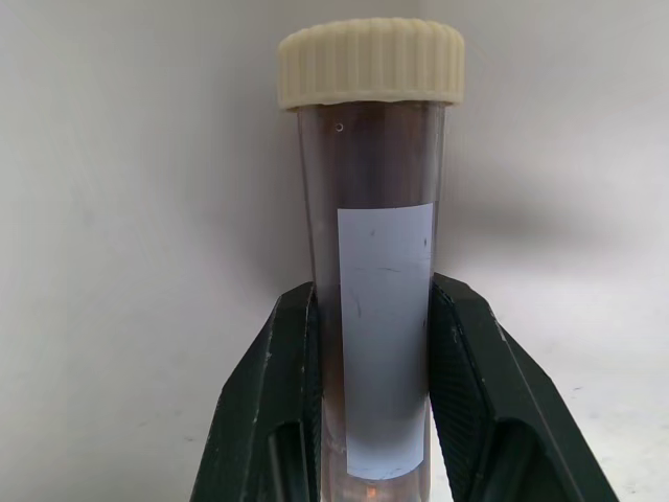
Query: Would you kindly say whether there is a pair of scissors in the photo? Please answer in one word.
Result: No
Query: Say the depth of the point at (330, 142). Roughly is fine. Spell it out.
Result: Seven centimetres
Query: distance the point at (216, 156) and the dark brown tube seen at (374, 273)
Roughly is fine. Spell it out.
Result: Five centimetres
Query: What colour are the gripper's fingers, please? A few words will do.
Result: Black or dark grey
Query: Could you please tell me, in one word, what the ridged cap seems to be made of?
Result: Plastic
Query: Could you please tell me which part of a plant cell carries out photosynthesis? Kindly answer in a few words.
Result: The chloroplast
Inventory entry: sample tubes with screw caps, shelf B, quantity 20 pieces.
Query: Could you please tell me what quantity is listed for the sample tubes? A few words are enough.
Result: 20 pieces
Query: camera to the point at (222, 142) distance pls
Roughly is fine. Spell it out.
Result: Nine centimetres
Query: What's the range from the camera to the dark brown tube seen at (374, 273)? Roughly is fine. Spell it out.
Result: Seven centimetres
